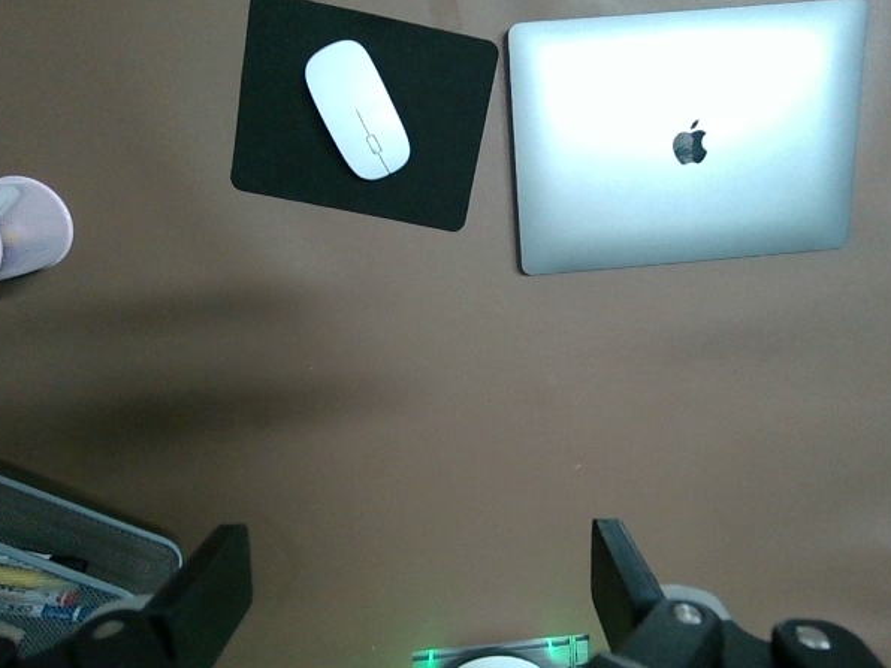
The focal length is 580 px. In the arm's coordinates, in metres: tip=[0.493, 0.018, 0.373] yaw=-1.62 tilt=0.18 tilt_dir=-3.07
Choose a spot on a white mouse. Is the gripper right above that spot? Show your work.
White mouse: at (344, 81)
Spot straight below the gripper: (439, 275)
Error right in the picture ≈ -0.070 m
Error up in the picture ≈ 0.165 m
Picture right, in the arm's axes = (cos(yaw), sin(yaw)) = (cos(-1.62), sin(-1.62)) = (-0.049, -0.999)
Picture up, in the arm's axes = (-sin(yaw), cos(yaw)) = (0.999, -0.049)
Move = error right × picture right + error up × picture up = -0.070 × (-0.049, -0.999) + 0.165 × (0.999, -0.049) = (0.168, 0.062) m
Target = tip + move = (0.493, 0.018) + (0.168, 0.062) = (0.661, 0.080) m
Length of the move = √(0.168² + 0.062²) = 0.179 m
Lined up (within 0.02 m)? 0.179 ≥ 0.02, so no
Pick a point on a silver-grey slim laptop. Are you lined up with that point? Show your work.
Silver-grey slim laptop: at (689, 136)
Spot straight below the gripper: (439, 275)
Error right in the picture ≈ 0.219 m
Error up in the picture ≈ 0.118 m
Picture right, in the arm's axes = (cos(yaw), sin(yaw)) = (cos(-1.62), sin(-1.62)) = (-0.049, -0.999)
Picture up, in the arm's axes = (-sin(yaw), cos(yaw)) = (0.999, -0.049)
Move = error right × picture right + error up × picture up = 0.219 × (-0.049, -0.999) + 0.118 × (0.999, -0.049) = (0.107, -0.225) m
Target = tip + move = (0.493, 0.018) + (0.107, -0.225) = (0.600, -0.207) m
Length of the move = √(0.107² + (-0.225)²) = 0.249 m
Lined up (within 0.02 m)? 0.249 ≥ 0.02, so no
